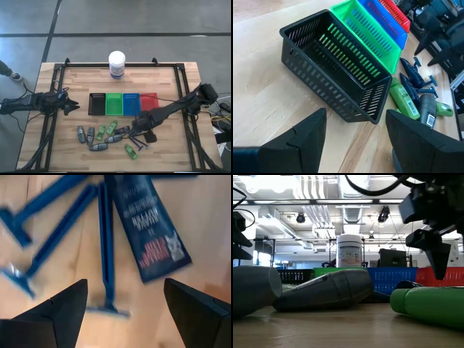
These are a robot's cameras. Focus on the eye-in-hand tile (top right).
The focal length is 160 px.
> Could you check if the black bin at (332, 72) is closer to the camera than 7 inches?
No
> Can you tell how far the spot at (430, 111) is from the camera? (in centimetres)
33.6 centimetres
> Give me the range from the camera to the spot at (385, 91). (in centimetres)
23.8 centimetres
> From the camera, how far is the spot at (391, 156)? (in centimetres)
26.1 centimetres
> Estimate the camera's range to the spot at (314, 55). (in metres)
0.264 metres
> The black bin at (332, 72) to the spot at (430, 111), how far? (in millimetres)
228 millimetres
